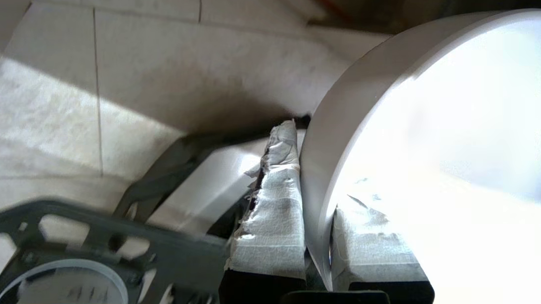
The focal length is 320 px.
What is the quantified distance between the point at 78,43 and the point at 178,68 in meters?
0.18

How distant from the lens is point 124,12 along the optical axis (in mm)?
597

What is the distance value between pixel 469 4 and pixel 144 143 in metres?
0.65

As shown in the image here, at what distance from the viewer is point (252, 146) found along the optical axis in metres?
0.51

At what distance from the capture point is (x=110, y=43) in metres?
0.61

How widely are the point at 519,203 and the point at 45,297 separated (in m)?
0.28

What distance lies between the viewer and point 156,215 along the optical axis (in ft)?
1.70

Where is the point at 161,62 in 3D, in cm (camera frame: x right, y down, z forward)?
(-21.6, -17.8, 64.9)

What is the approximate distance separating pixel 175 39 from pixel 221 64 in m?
0.10

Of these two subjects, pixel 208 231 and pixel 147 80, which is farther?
pixel 147 80

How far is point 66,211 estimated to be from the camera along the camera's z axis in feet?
0.88

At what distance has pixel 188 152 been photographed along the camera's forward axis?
1.780ft

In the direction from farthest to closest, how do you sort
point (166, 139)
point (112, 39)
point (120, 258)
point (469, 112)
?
point (166, 139)
point (112, 39)
point (120, 258)
point (469, 112)

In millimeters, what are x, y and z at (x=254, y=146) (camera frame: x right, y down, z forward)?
(-24, -9, 508)

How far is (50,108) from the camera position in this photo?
2.043 ft

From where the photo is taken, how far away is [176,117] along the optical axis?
699 millimetres

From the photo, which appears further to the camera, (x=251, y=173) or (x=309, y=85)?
(x=309, y=85)

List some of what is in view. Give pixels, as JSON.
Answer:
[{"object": "dish", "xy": [460, 134]}]
